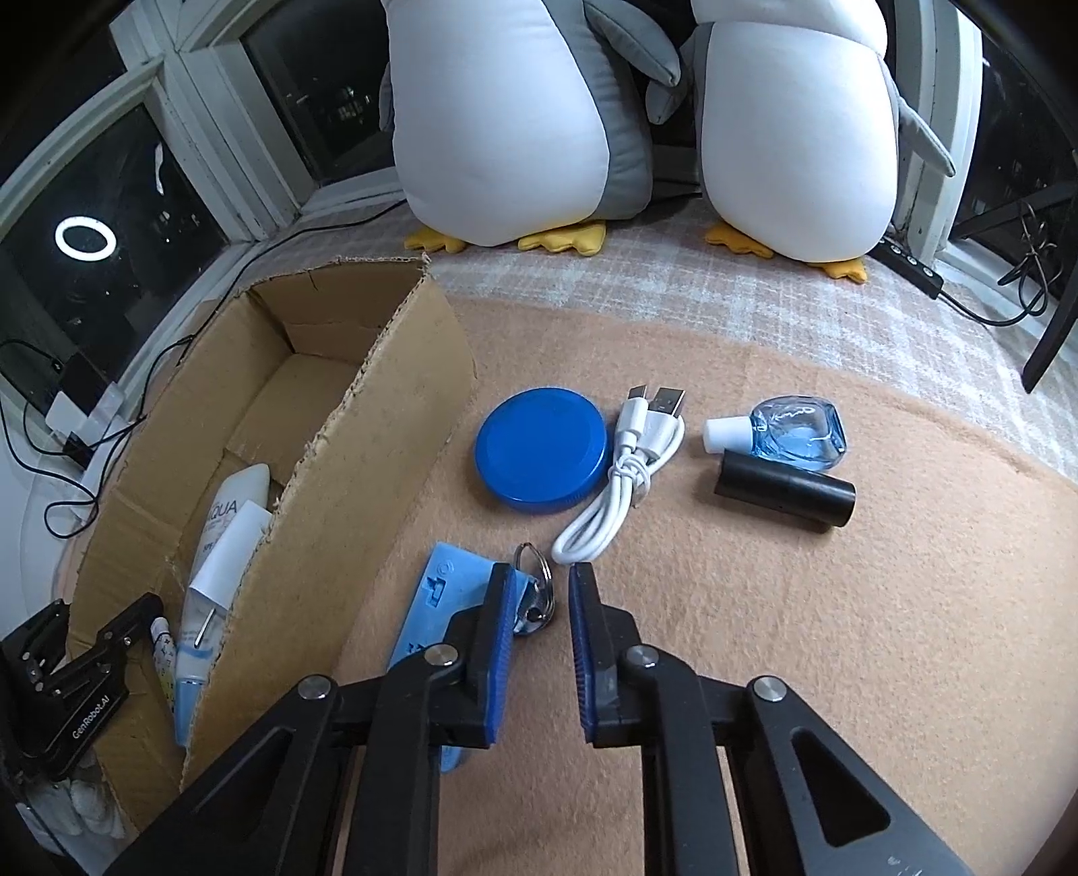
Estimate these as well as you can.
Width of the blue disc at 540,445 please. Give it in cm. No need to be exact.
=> 5
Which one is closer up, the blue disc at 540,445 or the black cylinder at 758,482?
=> black cylinder
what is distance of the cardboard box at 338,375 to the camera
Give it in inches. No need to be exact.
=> 8
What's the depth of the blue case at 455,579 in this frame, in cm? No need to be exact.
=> 13
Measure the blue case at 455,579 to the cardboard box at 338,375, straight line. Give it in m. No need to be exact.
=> 0.14
